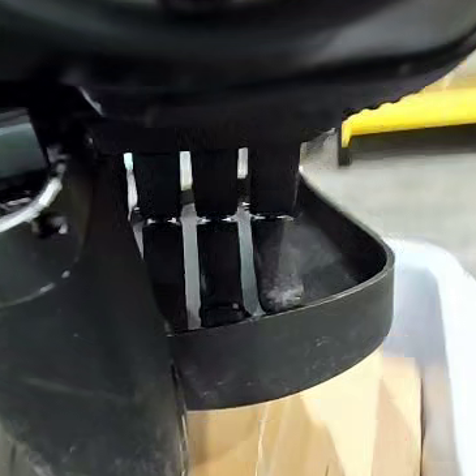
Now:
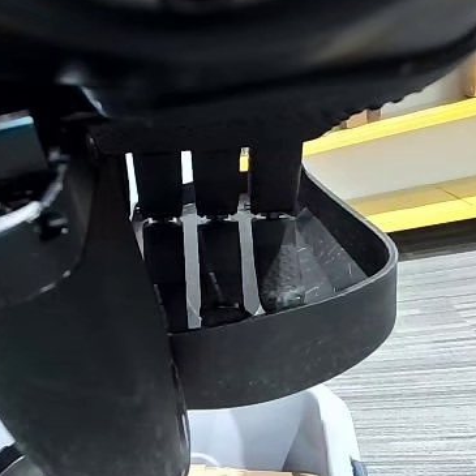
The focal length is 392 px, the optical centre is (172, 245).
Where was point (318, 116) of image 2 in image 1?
on the gripper
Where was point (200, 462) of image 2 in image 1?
hidden
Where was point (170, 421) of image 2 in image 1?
on the gripper
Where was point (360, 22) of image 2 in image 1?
on the gripper
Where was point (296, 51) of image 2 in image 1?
on the gripper
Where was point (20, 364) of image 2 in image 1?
on the gripper
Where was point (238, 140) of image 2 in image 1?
on the gripper
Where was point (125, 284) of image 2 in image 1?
on the gripper
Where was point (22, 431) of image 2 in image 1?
on the gripper
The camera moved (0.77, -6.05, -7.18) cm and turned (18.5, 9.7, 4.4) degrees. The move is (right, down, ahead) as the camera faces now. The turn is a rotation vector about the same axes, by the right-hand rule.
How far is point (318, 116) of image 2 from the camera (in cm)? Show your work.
In image 1: it moves with the camera, so can't triangulate
Depth by eye ≈ 6.9 cm
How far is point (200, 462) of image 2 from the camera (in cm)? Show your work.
In image 1: hidden, so can't triangulate
Depth by eye ≈ 39.6 cm
